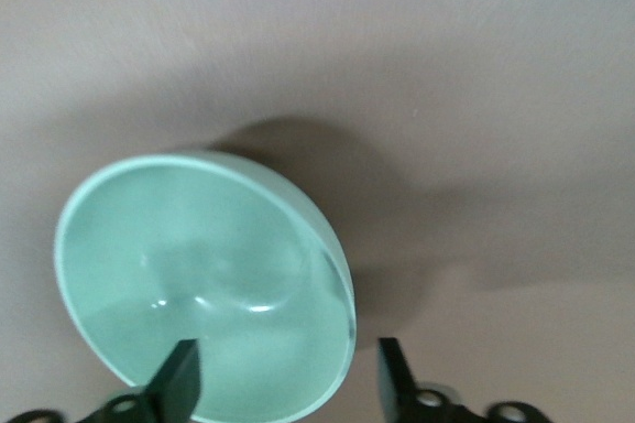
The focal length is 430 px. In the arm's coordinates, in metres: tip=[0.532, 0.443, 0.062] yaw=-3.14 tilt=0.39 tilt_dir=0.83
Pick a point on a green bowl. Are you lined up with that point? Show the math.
Green bowl: pixel (203, 246)
Where the gripper would land: (317, 289)
Gap right in the picture ≈ -0.061 m
Gap up in the picture ≈ 0.013 m
Picture right, in the arm's axes = (cos(yaw), sin(yaw)) = (cos(-3.14), sin(-3.14)) = (-1.000, -0.002)
Picture up, in the arm's axes = (-sin(yaw), cos(yaw)) = (0.002, -1.000)
Move = gap right · picture right + gap up · picture up = -0.061 · (-1.000, -0.002) + 0.013 · (0.002, -1.000) = (0.061, -0.013) m
New position = tip + move = (0.532, 0.443) + (0.061, -0.013) = (0.593, 0.430) m
Distance to move = √(0.061² + (-0.013)²) = 0.062 m
Lined up (within 0.02 m)? 0.062 ≥ 0.02, so no
